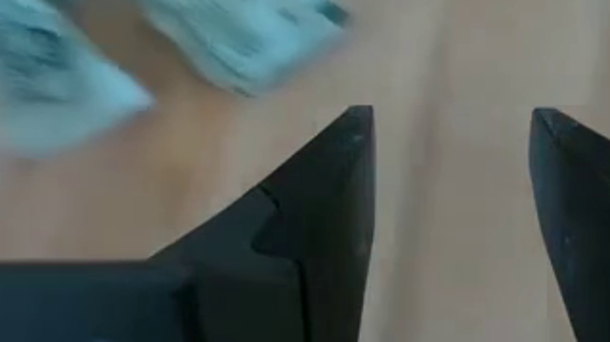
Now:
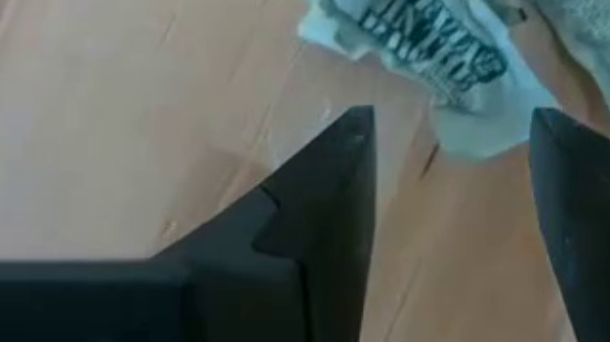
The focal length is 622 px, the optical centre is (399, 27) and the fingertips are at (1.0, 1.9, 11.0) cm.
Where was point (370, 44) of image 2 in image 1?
out of view
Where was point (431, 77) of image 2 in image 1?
out of view
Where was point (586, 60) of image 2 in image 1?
[168, 27]
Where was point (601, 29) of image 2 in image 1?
out of view
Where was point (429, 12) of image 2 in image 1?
out of view
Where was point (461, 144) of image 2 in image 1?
[46, 132]
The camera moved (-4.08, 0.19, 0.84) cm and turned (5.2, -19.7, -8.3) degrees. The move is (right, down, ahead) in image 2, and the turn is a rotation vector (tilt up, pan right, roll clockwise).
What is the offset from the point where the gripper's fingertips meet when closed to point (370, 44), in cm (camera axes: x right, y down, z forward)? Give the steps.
Same point in image 1: out of view, so can't triangulate
Estimated depth ≈ 12.2 cm
Right of the camera = (x - centre x) × depth / focal length = (370 - 399) × 12.2 / 622 = -0.6 cm
Down from the camera = (y - centre y) × depth / focal length = (44 - 27) × 12.2 / 622 = 0.3 cm
Offset = (right, down, depth) - fingertips = (-0.6, 0.3, 12.2) - (1.0, 1.9, 11.0) = (-1.6, -1.6, 1.2) cm
Would the fingertips close on that exact spot? no
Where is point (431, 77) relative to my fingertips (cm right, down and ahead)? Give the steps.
Same point in image 1: out of view, so can't triangulate
Estimated depth ≈ 12.2 cm
Right of the camera = (x - centre x) × depth / focal length = (431 - 399) × 12.2 / 622 = 0.6 cm
Down from the camera = (y - centre y) × depth / focal length = (77 - 27) × 12.2 / 622 = 1.0 cm
Offset = (right, down, depth) - fingertips = (0.6, 1.0, 12.2) - (1.0, 1.9, 11.0) = (-0.4, -0.9, 1.2) cm
Would the fingertips close on that exact spot? maybe
